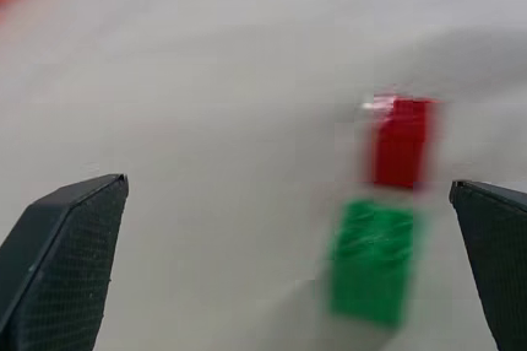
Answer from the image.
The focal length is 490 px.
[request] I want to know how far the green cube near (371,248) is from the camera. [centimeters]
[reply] 18.2cm
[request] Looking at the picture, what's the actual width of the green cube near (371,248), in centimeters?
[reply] 2.9cm
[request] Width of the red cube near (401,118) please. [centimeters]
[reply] 2.5cm
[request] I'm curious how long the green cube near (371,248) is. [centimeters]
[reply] 4.7cm
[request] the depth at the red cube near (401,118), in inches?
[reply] 9.6in
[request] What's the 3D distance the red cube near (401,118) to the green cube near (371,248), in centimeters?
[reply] 8.9cm
